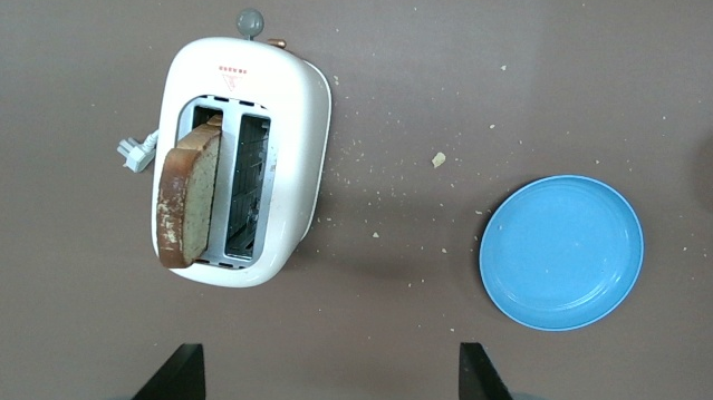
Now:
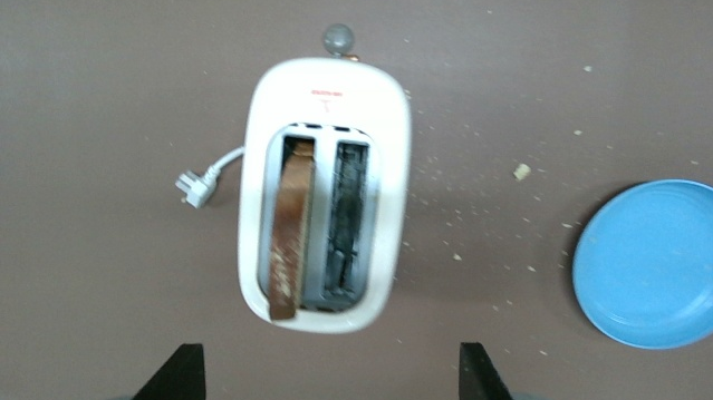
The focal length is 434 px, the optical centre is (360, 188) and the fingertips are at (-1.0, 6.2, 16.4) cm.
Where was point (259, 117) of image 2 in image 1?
[172, 88]
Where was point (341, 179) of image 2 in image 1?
[259, 151]
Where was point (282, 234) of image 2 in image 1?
[169, 188]
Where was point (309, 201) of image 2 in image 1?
[213, 165]
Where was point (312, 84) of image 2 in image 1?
[220, 60]
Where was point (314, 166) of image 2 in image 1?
[219, 134]
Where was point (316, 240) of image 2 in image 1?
[221, 203]
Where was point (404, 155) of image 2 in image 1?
[302, 130]
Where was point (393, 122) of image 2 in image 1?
[293, 100]
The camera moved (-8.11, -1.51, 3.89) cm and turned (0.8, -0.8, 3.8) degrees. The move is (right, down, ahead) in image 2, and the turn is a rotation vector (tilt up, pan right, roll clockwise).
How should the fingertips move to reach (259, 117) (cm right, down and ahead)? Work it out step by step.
In image 1: (172, 88)
Lens distortion: small
With the camera's turn undone = (172, 88) rotated by (-0.8, 0.8, -3.8) degrees = (174, 107)
Disparity in x = 174 − 259 = -85 px
Pixels from centre = 174 − 360 = -186 px
Depth = (focal length × move right − pixels from centre × move ahead) ÷ disparity = (434 × (-8.11) − (-186) × 3.89) ÷ (-85) = (-3519.74 − (-723.54)) ÷ (-85) = -2796.2 ÷ (-85) = 32.9 cm
Right of the camera = (x − centre x) × depth ÷ focal length = (259 − 360) × 32.9 ÷ 434 = -7.7 cm
Down from the camera = (y − centre y) × depth ÷ focal length = (117 − 188) × 32.9 ÷ 434 = -5.4 cm
From the fingertips = (right, down, depth) − fingertips = (-7.7, -5.4, 32.9) − (-1.0, 6.2, 16.4) = (-6.7, -11.6, 16.5) cm
Between the fingers? no
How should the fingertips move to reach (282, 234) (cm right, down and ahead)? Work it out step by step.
In image 1: (169, 188)
Lens distortion: small
With the camera's turn undone = (169, 188) rotated by (-0.8, 0.8, -3.8) degrees = (177, 206)
Disparity in x = 177 − 282 = -105 px
Pixels from centre = 177 − 360 = -183 px
Depth = (focal length × move right − pixels from centre × move ahead) ÷ disparity = (434 × (-8.11) − (-183) × 3.89) ÷ (-105) = (-3519.74 − (-711.87)) ÷ (-105) = -2807.87 ÷ (-105) = 26.7 cm
Right of the camera = (x − centre x) × depth ÷ focal length = (282 − 360) × 26.7 ÷ 434 = -4.8 cm
Down from the camera = (y − centre y) × depth ÷ focal length = (234 − 188) × 26.7 ÷ 434 = 2.8 cm
From the fingertips = (right, down, depth) − fingertips = (-4.8, 2.8, 26.7) − (-1.0, 6.2, 16.4) = (-3.8, -3.4, 10.3) cm
Between the fingers? no
